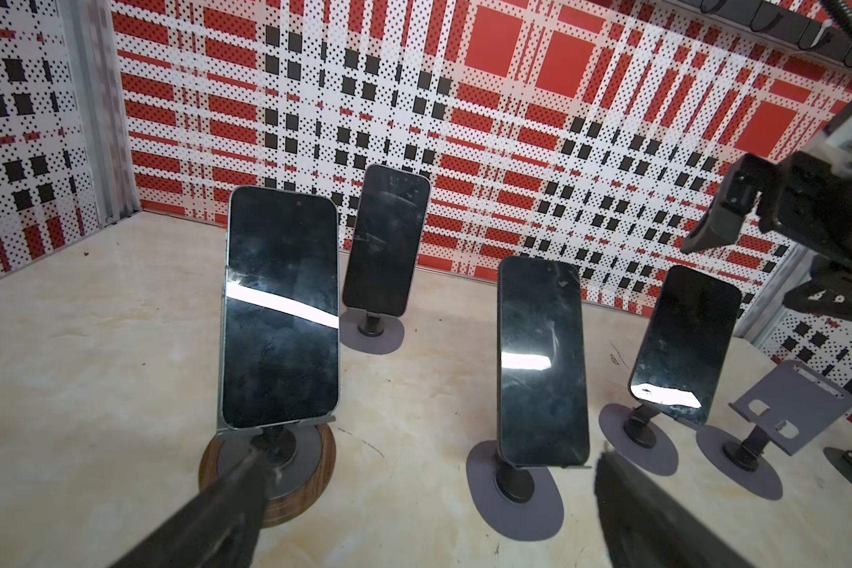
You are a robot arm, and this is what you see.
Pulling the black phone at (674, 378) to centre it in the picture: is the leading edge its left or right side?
left
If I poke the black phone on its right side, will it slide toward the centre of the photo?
yes
